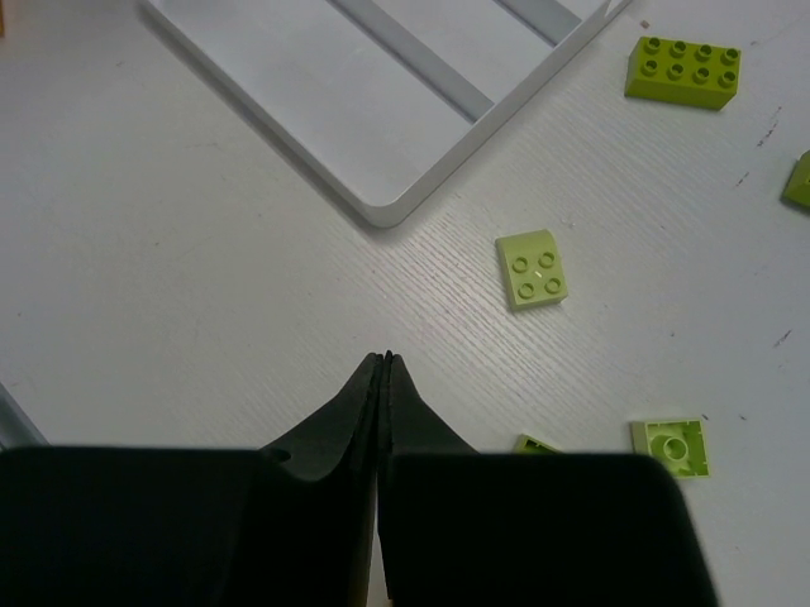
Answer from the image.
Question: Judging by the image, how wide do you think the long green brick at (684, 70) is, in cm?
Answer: 4 cm

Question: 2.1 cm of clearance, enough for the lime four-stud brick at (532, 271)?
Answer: no

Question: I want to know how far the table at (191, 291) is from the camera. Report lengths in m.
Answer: 0.32 m

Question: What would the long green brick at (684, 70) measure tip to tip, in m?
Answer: 0.07 m

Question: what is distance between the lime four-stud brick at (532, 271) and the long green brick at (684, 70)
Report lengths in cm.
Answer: 16 cm

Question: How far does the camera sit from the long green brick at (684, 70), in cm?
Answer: 31 cm

